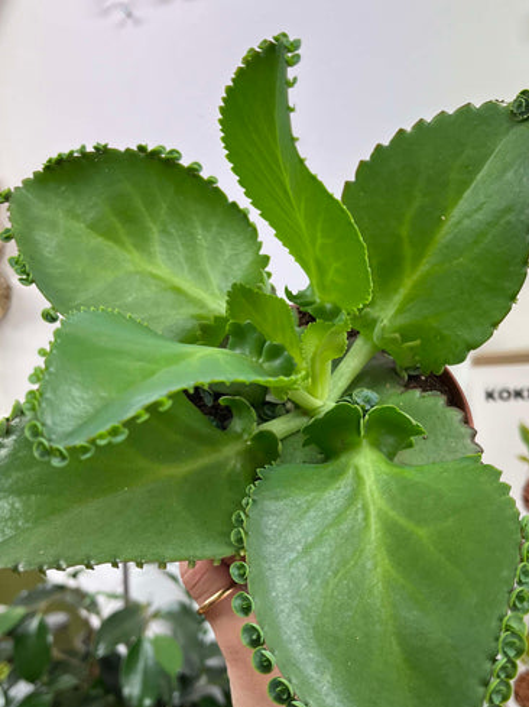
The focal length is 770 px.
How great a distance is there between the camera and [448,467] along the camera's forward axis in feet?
1.03

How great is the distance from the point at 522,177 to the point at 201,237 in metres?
0.16

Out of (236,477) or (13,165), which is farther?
(13,165)

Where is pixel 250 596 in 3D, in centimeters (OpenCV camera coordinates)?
(-1, 9, 28)

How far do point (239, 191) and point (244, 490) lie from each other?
85 cm

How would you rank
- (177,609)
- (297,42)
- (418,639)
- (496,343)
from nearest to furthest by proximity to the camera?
(418,639), (297,42), (177,609), (496,343)

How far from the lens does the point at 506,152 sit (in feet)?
1.21

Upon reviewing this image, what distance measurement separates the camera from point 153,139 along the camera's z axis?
1.35m

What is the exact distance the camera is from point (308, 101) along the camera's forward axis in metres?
1.27

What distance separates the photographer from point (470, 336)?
0.38 meters

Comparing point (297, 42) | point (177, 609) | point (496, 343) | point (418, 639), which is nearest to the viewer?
point (418, 639)

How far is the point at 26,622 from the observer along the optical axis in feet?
3.52

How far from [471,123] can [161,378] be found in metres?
0.21

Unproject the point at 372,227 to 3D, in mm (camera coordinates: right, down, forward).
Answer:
(57, -66, 406)

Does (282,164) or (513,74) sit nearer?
(282,164)

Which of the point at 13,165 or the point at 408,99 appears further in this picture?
the point at 13,165

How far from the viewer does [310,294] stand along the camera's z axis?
1.40 ft

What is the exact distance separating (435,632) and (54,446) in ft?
0.47

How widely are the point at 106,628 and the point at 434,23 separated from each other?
1003mm

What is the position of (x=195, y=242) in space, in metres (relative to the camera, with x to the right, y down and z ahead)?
(-0.04, -0.06, 0.42)

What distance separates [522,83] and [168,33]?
0.58m

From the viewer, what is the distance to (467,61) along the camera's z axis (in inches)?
46.8

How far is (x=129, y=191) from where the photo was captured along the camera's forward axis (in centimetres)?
40
